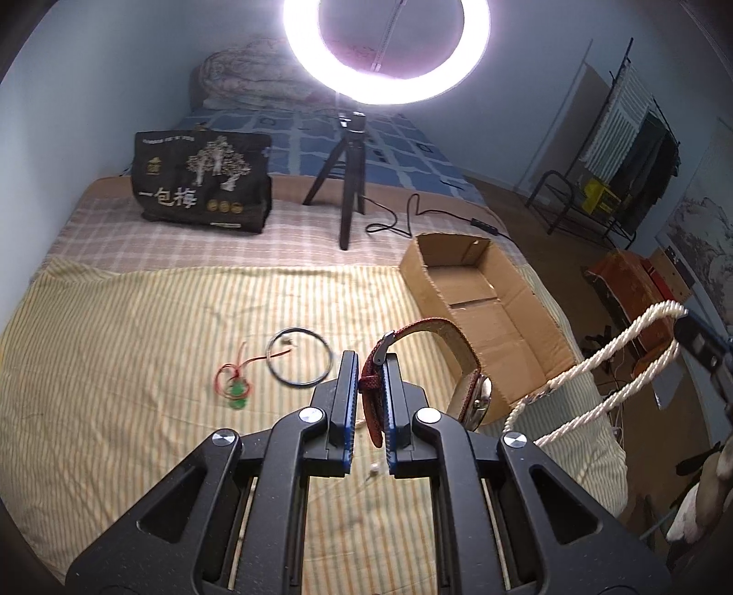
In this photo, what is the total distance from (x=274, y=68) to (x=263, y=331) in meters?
0.992

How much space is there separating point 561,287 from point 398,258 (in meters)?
1.238

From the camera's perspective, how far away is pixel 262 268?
34.5cm

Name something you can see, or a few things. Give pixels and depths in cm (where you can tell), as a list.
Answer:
- tripod (347, 182): 39.1 cm
- black bangle (300, 357)
- green pendant (236, 387): 24.5 cm
- small white bead (374, 467): 22.7 cm
- black bag (201, 182): 33.0 cm
- thick white rope necklace (609, 366)

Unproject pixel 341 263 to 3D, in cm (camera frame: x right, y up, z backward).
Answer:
(-3.6, 3.6, -40.3)

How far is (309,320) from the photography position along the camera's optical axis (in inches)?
12.67

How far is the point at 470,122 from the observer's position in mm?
1526

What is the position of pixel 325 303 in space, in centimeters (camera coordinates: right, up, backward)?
(-5.0, -1.8, -34.3)

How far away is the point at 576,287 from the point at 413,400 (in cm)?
165.5

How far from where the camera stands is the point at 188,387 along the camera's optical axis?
0.227 meters

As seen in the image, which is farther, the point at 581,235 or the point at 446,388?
the point at 581,235

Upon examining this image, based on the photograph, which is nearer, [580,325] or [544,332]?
[544,332]

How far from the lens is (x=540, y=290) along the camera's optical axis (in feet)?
1.592

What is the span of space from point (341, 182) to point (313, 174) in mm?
85

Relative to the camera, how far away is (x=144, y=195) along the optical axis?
1.043 feet

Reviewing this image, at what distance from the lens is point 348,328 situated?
32.9 cm

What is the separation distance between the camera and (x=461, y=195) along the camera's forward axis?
73.1 centimetres

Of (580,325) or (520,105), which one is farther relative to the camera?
(520,105)
